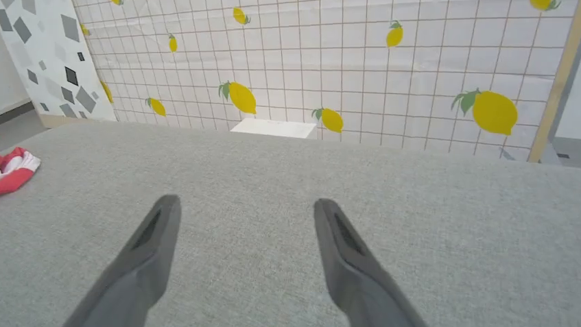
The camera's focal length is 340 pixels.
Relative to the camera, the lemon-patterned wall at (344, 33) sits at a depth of 30.7 inches.
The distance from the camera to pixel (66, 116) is 51.8 inches.
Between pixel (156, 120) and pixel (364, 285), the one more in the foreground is pixel (364, 285).
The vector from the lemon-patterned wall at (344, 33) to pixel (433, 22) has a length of 6.8 inches.
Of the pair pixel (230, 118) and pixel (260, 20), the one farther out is pixel (230, 118).
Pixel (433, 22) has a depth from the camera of 28.0 inches.
